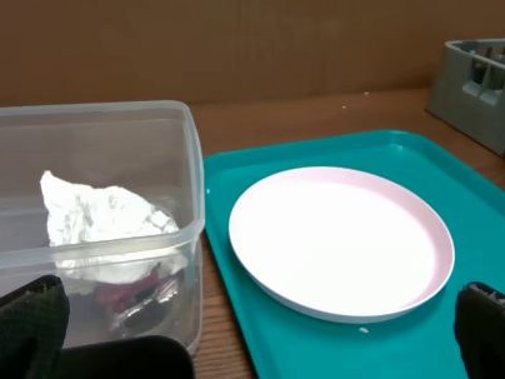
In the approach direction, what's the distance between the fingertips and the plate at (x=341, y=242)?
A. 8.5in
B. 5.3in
A
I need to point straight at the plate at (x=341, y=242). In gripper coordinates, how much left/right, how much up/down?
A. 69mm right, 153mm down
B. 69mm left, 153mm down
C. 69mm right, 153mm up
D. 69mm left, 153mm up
A
